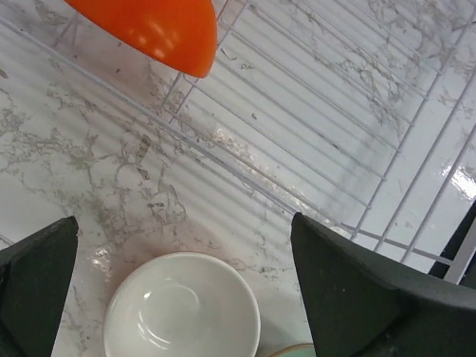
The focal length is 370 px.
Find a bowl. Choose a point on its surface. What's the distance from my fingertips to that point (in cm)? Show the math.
Where the fingertips would meet: pixel (183, 223), depth ~ 14.9 cm
Bowl: pixel (183, 322), depth ~ 31.6 cm
Ahead = object depth - fingertip depth = 31.6 - 14.9 = 16.7 cm
Right of the fingertips ~ -0.2 cm
Down from the fingertips ~ 10.5 cm
Total distance = sqrt(ahead**2 + right**2 + down**2) = sqrt(16.7**2 + (-0.2)**2 + 10.5**2) = 19.7 cm
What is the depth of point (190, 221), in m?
0.33
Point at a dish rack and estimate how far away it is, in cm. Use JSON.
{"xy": [340, 41], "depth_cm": 35.4}
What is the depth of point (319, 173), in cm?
34.8
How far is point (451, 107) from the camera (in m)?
0.37
